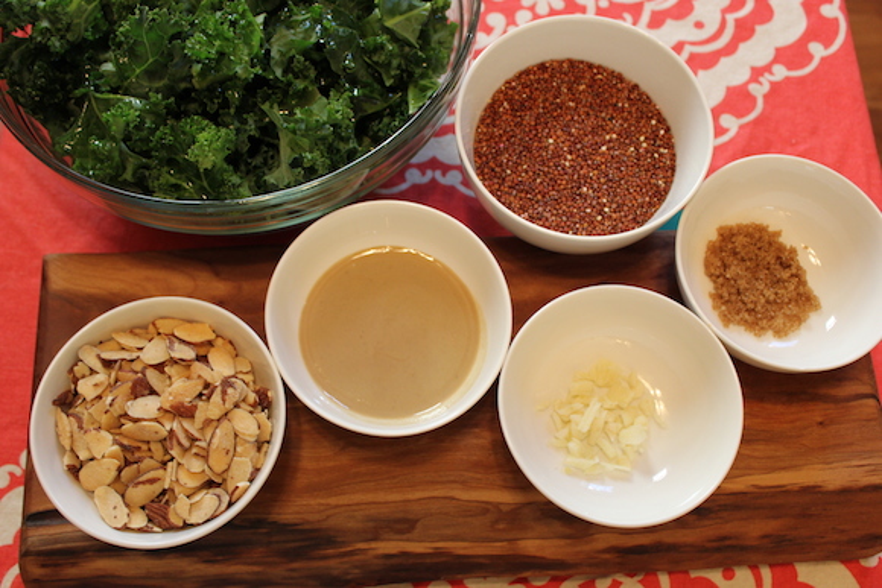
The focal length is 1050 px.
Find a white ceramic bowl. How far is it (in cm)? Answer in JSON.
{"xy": [58, 382], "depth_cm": 44.8}
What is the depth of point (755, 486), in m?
0.47
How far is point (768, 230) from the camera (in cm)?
50.8
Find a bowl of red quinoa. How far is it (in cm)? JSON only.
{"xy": [583, 134], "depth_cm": 50.6}
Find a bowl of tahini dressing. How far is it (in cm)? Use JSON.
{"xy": [388, 319], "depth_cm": 48.4}
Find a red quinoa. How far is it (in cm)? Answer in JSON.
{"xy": [575, 149], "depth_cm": 50.4}
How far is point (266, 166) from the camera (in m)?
0.46
